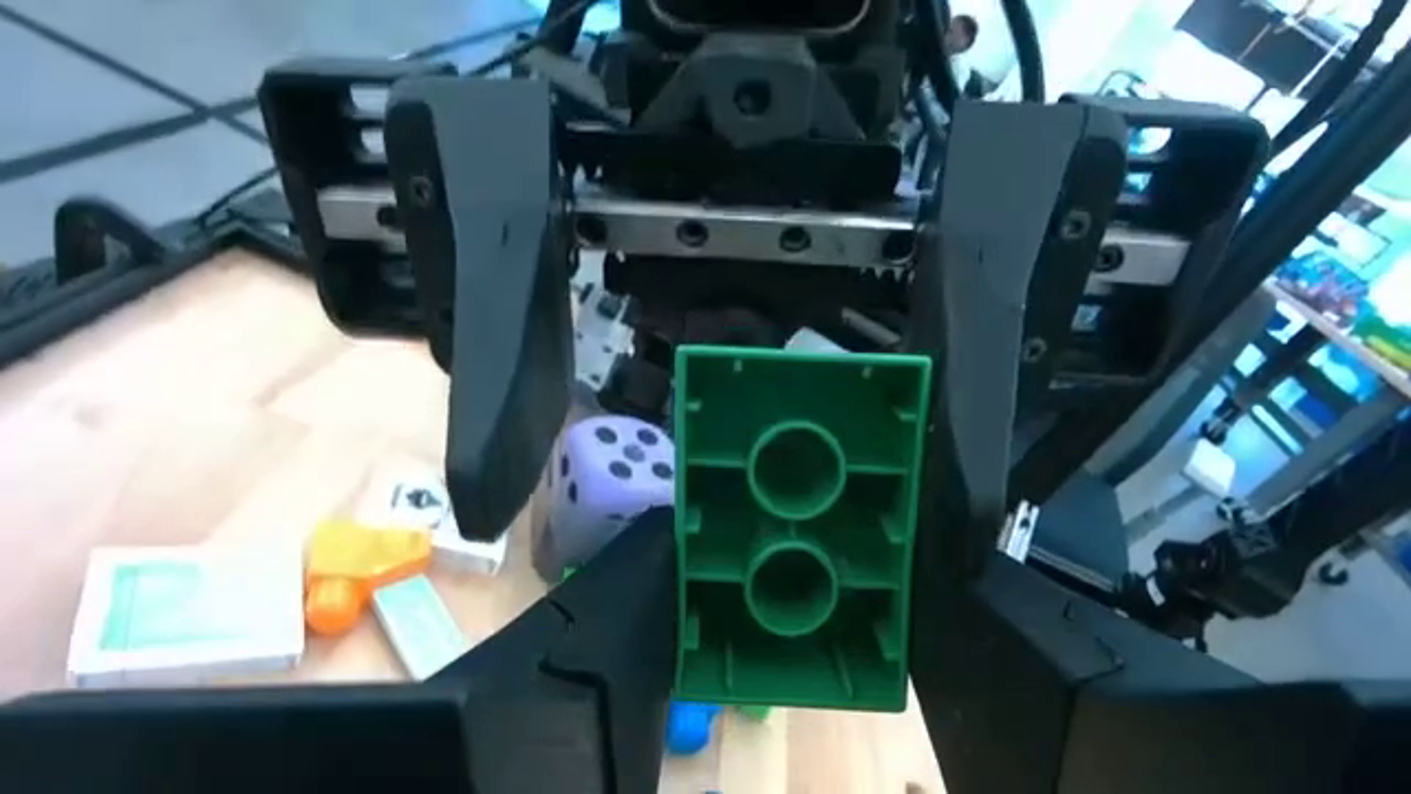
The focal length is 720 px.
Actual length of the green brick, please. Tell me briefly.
Somewhere around 46 mm.
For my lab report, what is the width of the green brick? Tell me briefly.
Around 31 mm, I'd say.
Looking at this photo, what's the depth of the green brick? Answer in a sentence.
That's 92 mm.
